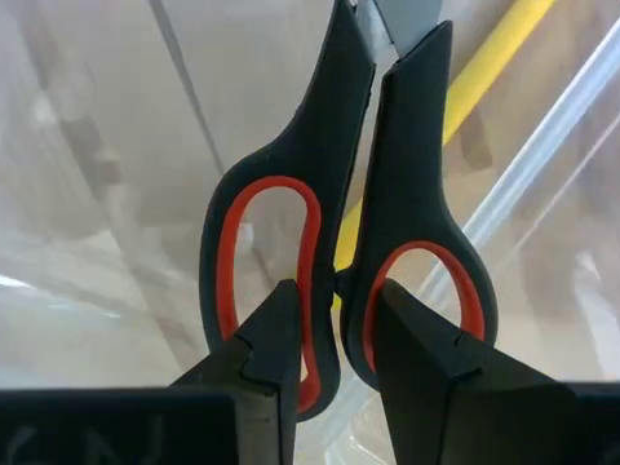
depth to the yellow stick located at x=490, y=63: 0.13m
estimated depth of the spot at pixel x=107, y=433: 0.03m
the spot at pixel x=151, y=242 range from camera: 0.14m
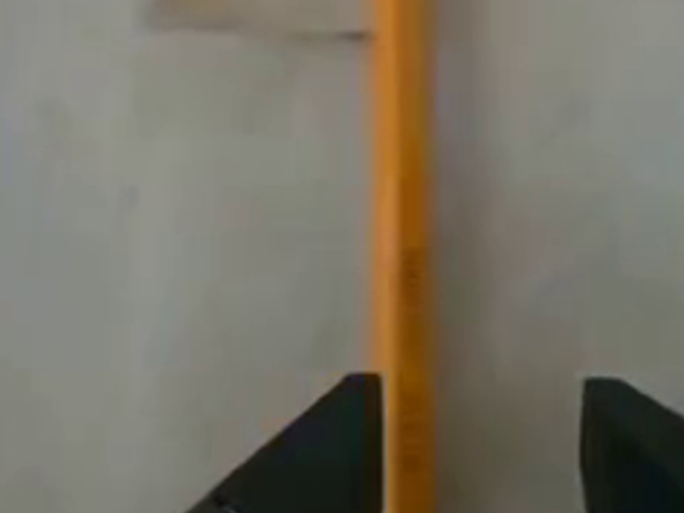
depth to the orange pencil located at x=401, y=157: 0.13m
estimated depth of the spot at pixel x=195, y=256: 0.13m
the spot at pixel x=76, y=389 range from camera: 0.14m
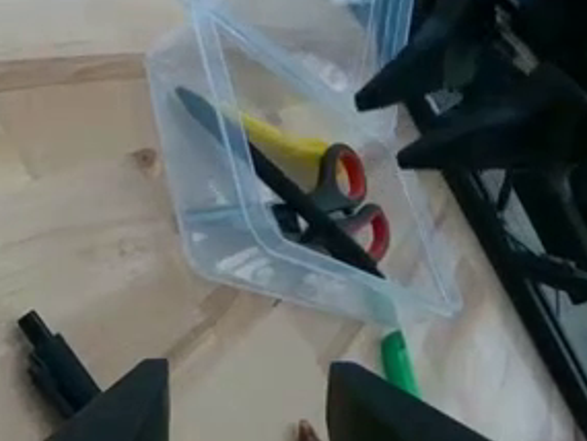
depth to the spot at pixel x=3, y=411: 0.16m
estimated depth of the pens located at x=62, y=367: 0.18m
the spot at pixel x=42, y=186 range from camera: 0.21m
